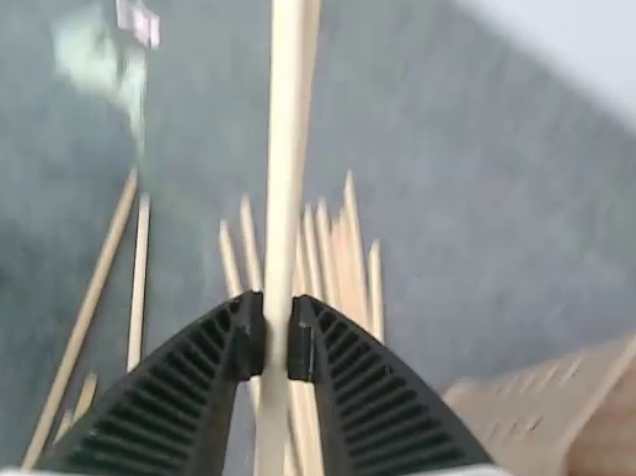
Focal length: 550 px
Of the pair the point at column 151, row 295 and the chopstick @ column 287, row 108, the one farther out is the point at column 151, row 295.
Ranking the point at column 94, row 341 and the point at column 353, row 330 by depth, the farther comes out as the point at column 94, row 341.
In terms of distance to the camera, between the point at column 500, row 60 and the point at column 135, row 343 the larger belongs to the point at column 500, row 60.
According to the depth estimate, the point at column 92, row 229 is 31.9 centimetres from the camera.
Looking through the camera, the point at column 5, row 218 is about 31.4 centimetres away.
